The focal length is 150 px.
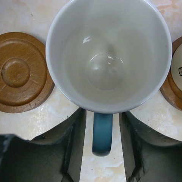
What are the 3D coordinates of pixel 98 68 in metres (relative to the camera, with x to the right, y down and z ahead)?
(0.009, -0.025, 0.170)

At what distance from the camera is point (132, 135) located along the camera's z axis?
8.1cm

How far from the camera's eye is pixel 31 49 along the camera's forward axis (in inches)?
8.16

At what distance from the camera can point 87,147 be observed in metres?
0.203

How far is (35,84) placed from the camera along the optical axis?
0.205 m

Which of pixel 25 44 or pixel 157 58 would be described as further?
pixel 25 44

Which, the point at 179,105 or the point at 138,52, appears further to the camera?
the point at 179,105

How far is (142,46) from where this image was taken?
116mm

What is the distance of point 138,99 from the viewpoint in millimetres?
92

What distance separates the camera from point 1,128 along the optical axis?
21.6cm

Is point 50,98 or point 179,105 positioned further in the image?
point 50,98

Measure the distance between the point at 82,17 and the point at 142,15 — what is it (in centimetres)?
4.3

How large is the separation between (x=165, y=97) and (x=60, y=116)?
0.144 metres

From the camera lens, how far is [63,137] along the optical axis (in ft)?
0.248

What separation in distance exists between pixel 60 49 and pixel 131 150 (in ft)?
0.273

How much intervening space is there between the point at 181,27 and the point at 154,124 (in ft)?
0.454

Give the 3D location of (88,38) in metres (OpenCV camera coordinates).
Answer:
(-0.002, -0.047, 0.134)
